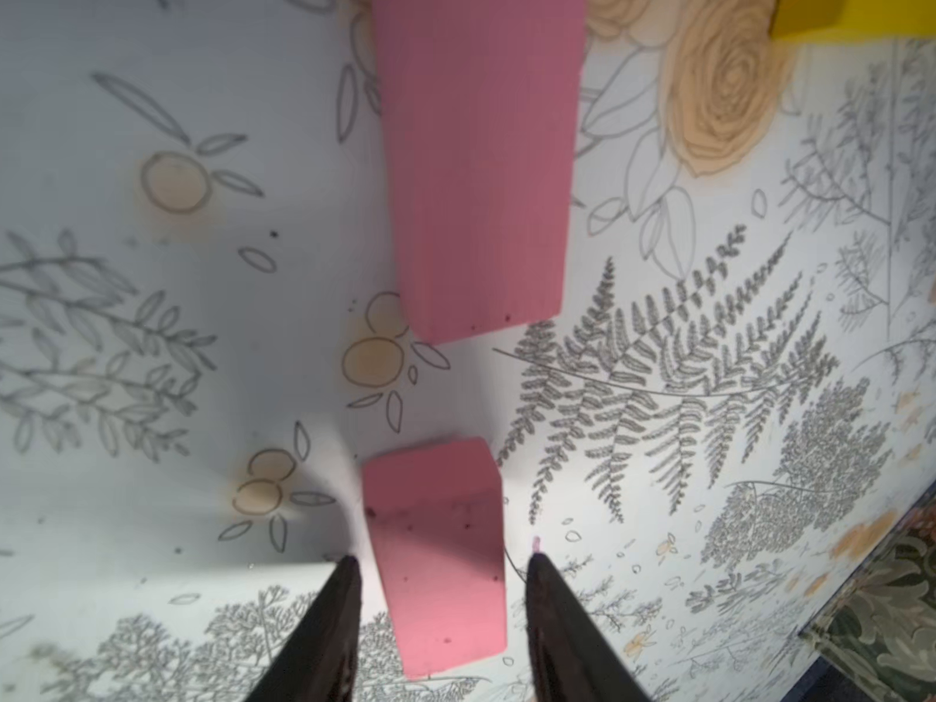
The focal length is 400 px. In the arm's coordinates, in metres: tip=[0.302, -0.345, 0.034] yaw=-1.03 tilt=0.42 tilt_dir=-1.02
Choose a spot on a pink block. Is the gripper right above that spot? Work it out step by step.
Pink block: pixel (435, 609)
Going straight down, the gripper lands at: (438, 571)
Gap right in the image: about -0.002 m
Gap up in the image: about -0.007 m
Image right, in the arm's axes = (cos(yaw), sin(yaw)) = (cos(-1.03), sin(-1.03)) = (0.515, -0.857)
Image up, in the arm's axes = (-sin(yaw), cos(yaw)) = (0.857, 0.515)
Move = gap right * image right + gap up * image up = -0.002 * (0.515, -0.857) + (-0.007) * (0.857, 0.515) = (-0.007, -0.002) m
New position = tip + move = (0.302, -0.345) + (-0.007, -0.002) = (0.295, -0.347) m
Distance to move = sqrt((-0.007)^2 + (-0.002)^2) = 0.007 m
Lined up (within 0.02 m)? 0.007 < 0.02, so yes
